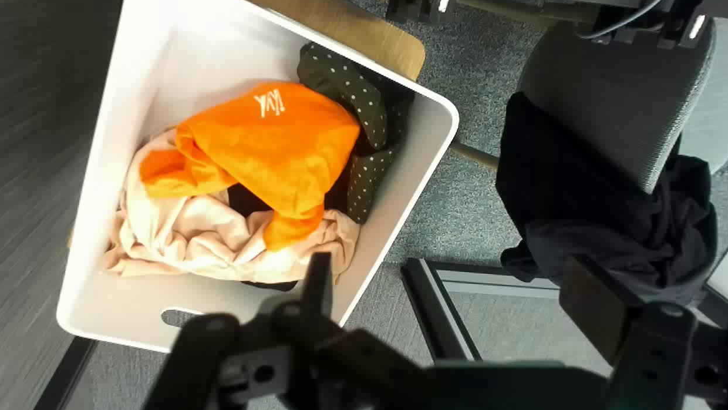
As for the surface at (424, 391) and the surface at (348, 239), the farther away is the surface at (348, 239).
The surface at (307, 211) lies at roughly 0.481 meters from the camera.
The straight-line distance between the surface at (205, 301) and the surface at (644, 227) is 0.561 meters.
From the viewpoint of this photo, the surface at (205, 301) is 0.560 meters away.
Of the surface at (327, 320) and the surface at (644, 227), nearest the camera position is the surface at (327, 320).
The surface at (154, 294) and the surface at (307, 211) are 0.234 meters apart.
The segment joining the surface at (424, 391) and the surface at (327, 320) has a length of 0.040 meters.
